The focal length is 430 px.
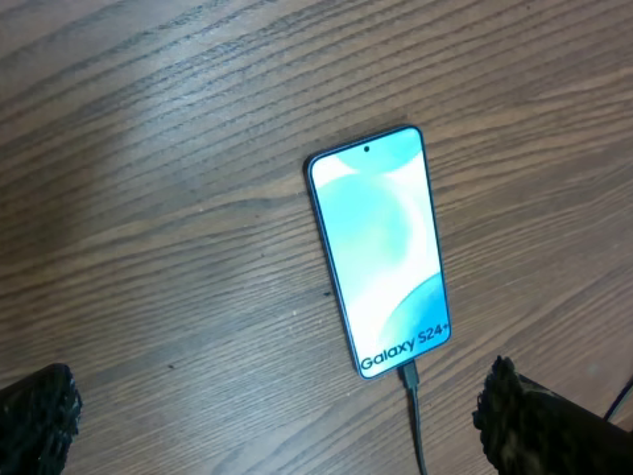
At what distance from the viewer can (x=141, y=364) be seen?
9.30 inches

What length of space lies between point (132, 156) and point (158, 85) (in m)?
0.037

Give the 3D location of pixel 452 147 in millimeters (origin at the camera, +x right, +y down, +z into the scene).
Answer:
(87, -58, 281)

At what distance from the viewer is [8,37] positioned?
17.4 cm

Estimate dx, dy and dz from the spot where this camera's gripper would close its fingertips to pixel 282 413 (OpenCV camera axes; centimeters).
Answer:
(-1.5, 8.4, 19.0)

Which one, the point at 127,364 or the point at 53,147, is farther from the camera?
the point at 127,364

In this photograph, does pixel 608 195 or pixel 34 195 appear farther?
pixel 608 195

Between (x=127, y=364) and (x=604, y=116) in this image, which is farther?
(x=604, y=116)

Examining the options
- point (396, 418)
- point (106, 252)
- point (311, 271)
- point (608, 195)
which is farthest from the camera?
point (608, 195)

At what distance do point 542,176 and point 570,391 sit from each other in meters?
0.214

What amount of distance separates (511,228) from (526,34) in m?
0.129

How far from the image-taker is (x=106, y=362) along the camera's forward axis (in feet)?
0.748

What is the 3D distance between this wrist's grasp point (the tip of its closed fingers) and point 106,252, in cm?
15.8

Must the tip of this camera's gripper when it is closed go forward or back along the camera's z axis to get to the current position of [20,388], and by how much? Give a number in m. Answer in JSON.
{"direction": "back", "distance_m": 0.021}

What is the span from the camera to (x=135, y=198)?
0.695 ft

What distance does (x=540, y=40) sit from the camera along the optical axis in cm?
28.6

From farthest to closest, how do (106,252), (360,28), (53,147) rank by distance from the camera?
(360,28) → (106,252) → (53,147)

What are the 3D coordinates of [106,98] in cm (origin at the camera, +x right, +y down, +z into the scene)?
(-9.9, -6.6, 19.5)

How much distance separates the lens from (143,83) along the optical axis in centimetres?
20.0

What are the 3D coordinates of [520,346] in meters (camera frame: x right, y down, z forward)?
(0.166, 0.089, 0.360)

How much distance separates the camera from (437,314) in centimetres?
30.1

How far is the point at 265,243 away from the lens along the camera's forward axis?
9.72 inches

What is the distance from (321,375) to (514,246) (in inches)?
6.77

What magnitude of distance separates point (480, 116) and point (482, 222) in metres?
0.072

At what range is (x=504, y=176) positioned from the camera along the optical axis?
12.01 inches

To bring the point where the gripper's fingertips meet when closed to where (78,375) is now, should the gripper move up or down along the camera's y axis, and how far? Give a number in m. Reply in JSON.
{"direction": "down", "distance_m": 0.041}

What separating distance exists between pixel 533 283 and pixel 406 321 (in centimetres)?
12.2
